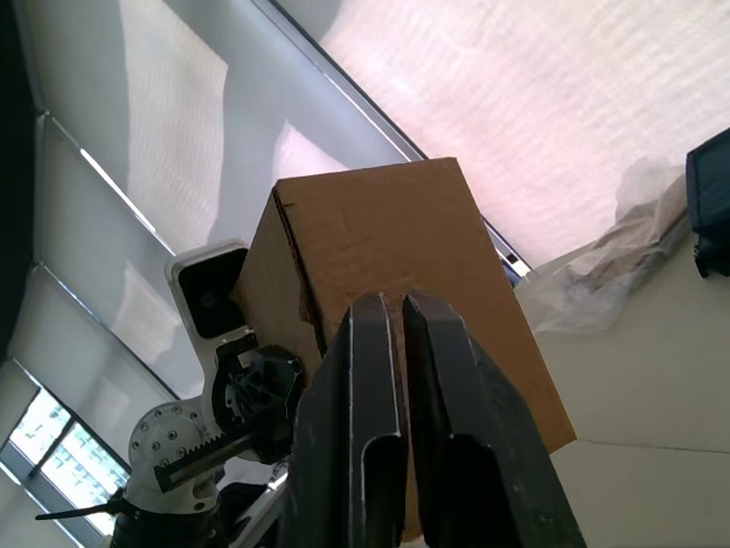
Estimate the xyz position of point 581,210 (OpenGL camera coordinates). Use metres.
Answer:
(0.449, 0.131, -0.946)

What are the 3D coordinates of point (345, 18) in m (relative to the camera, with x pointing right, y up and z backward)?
(-0.045, 0.572, -1.014)

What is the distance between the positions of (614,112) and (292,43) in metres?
0.75

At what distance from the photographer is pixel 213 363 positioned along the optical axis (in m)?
0.25

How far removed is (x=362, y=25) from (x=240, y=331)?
3.106 feet

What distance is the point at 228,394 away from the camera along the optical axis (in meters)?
0.24

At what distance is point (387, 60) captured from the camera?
102.6 cm

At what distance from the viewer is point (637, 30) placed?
2.294ft

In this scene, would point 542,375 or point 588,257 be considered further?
point 588,257

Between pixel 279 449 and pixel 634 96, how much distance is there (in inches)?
32.34

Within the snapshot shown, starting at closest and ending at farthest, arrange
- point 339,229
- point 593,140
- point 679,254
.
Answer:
point 339,229 → point 679,254 → point 593,140

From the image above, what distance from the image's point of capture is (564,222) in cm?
99.2

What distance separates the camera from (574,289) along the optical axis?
632 millimetres

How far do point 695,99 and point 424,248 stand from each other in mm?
803

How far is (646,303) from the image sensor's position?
19.51 inches

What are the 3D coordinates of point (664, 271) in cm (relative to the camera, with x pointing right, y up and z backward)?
(34.2, 0.3, -51.7)

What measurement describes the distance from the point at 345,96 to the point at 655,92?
663mm

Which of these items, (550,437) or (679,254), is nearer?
(550,437)

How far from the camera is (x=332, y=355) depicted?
74mm

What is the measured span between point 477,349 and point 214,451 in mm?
178

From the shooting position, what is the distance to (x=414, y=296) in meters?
0.09

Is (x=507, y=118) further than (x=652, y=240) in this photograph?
Yes

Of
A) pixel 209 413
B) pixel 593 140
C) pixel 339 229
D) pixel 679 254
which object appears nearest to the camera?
pixel 339 229
